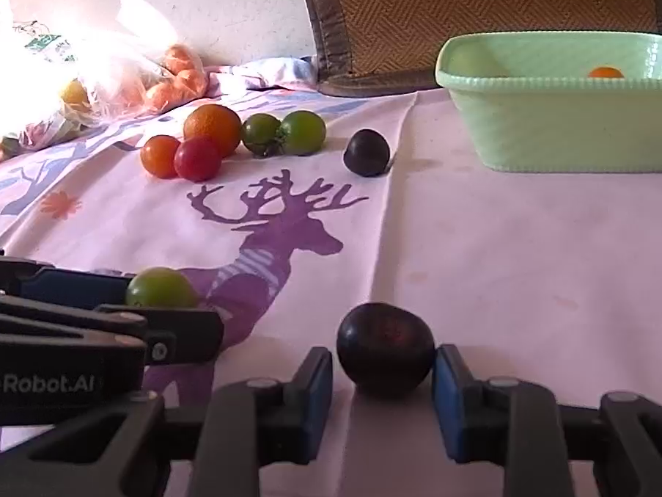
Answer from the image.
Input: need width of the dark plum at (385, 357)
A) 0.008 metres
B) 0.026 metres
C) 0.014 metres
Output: B) 0.026 metres
